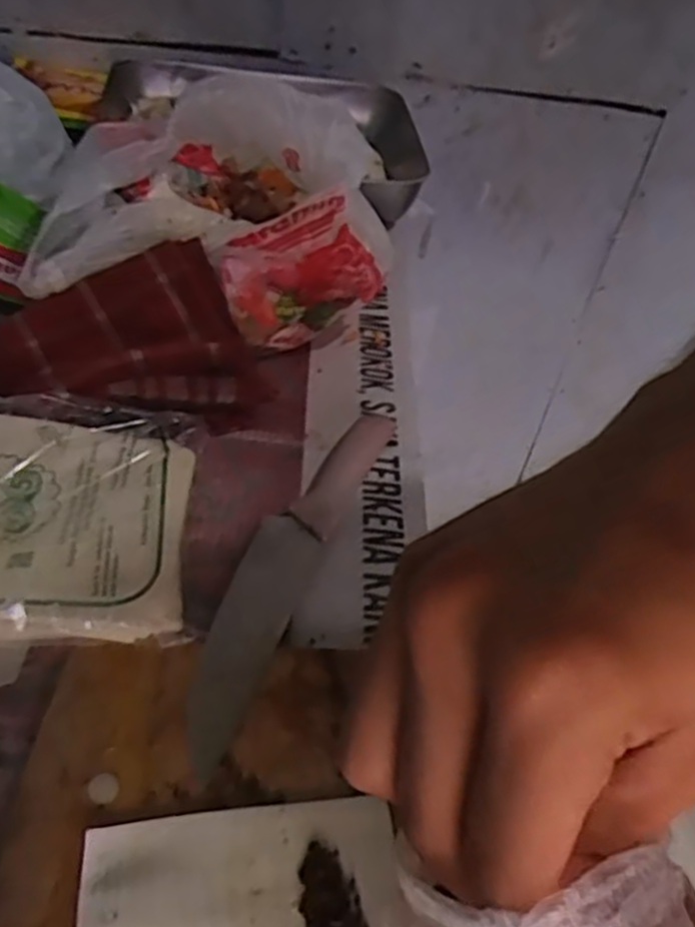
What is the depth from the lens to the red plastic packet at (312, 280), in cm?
46.0
